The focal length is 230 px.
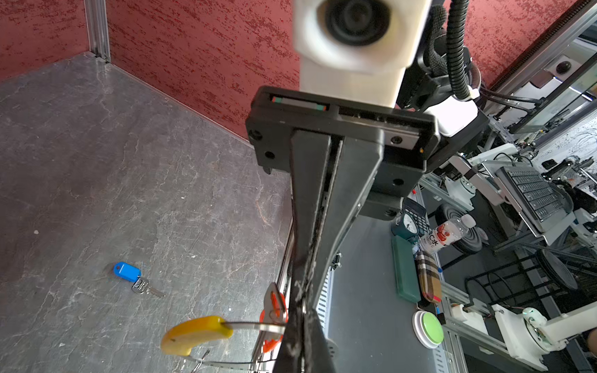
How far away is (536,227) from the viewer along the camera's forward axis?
478 mm

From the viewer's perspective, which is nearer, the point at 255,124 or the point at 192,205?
the point at 255,124

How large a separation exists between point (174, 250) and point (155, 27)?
591 millimetres

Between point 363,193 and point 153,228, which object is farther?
point 153,228

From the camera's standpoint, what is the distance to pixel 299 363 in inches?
2.69

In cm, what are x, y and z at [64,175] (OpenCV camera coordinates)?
(-45.8, -1.9, 46.8)

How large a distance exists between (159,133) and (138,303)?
40.1cm

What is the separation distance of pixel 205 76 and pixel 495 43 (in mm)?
772

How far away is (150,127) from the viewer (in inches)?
24.74

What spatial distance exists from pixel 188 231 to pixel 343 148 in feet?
1.616

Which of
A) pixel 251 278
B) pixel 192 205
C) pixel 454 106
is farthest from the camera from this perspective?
pixel 192 205

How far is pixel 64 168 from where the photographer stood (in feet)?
1.557

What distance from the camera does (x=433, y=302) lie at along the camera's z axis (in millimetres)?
677

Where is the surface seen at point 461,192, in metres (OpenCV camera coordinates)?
(0.877, 0.030, 1.243)

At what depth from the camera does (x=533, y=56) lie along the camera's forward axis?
52.5 centimetres

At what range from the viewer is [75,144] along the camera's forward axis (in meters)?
0.512

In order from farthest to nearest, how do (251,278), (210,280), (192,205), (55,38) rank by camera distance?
(55,38) → (192,205) → (251,278) → (210,280)

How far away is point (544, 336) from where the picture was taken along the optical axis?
71.3cm

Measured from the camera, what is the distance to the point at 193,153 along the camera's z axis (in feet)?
2.106

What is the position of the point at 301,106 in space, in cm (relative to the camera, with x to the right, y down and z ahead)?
(0.2, -4.0, 12.6)

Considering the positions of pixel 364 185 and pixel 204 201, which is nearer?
pixel 364 185

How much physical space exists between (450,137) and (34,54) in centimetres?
92.5

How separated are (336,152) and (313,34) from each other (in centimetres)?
5.5
